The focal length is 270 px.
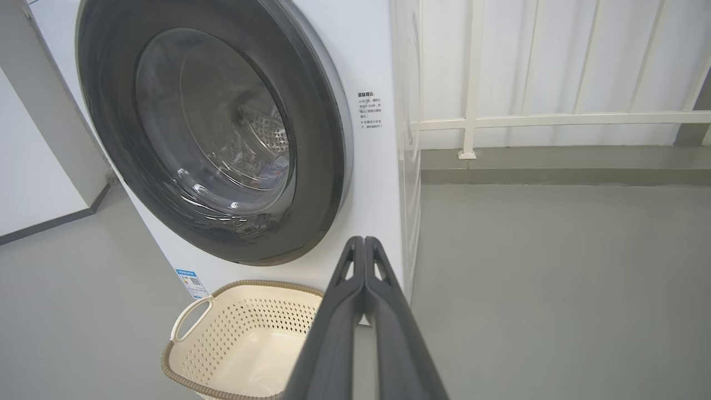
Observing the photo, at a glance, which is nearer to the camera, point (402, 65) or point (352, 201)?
point (402, 65)

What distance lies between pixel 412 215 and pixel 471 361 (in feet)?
0.96

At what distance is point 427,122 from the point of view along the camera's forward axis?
111.3 cm

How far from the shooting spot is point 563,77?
98.2 centimetres

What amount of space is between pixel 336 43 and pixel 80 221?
5.657ft

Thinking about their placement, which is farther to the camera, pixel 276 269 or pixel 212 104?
pixel 276 269

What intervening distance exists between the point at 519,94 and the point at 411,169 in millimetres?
803

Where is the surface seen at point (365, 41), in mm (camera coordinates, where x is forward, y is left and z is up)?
(314, -12, 184)

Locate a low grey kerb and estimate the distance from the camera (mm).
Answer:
[555, 166], 1016 mm

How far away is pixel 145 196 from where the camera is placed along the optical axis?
50.2cm

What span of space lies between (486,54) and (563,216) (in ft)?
2.08

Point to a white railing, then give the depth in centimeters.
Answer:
[555,119], 104.1 centimeters

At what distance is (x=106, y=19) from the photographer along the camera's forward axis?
0.34 m

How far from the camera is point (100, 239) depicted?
1.12 meters

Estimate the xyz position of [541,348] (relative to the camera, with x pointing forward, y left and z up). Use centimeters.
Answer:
(49.9, -34.8, -27.7)

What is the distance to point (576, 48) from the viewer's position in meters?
0.93

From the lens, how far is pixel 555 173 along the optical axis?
40.12 inches

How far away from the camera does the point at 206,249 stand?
1.705ft
